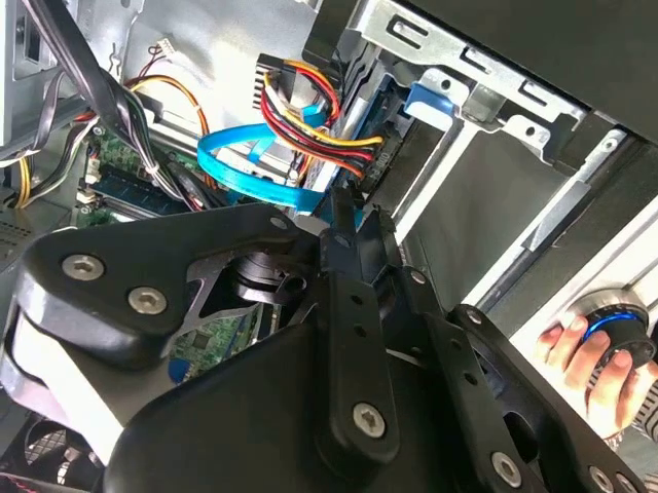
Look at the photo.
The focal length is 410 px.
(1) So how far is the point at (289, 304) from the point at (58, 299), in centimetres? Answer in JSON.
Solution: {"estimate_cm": 6.4}
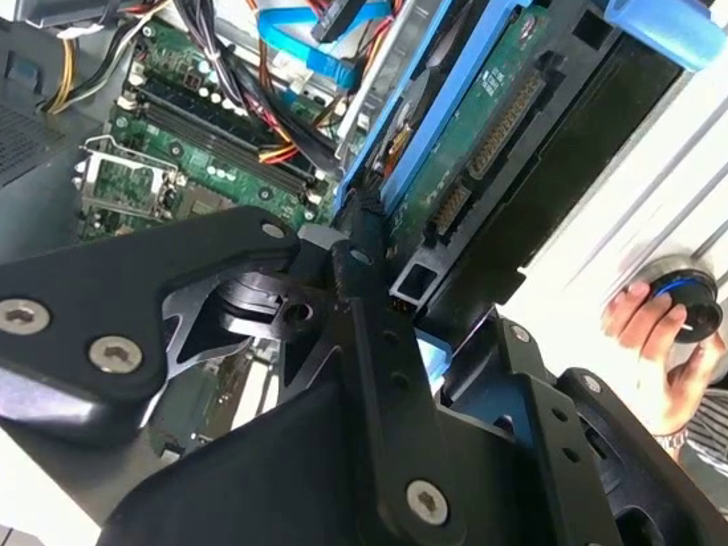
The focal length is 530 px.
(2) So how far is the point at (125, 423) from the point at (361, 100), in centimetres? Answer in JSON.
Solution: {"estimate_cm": 21.7}
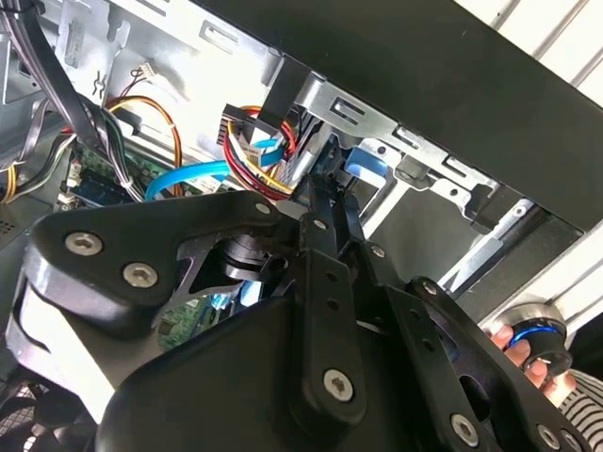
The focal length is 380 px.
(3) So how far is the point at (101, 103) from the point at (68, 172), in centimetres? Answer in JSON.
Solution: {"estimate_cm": 10.4}
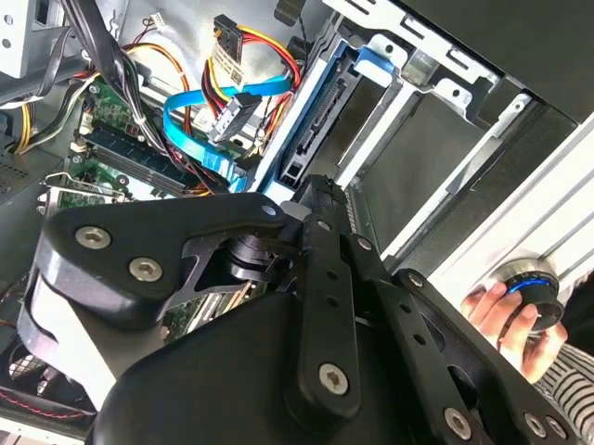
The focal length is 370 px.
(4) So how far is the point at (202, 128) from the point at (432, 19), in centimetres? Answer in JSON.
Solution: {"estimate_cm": 19.0}
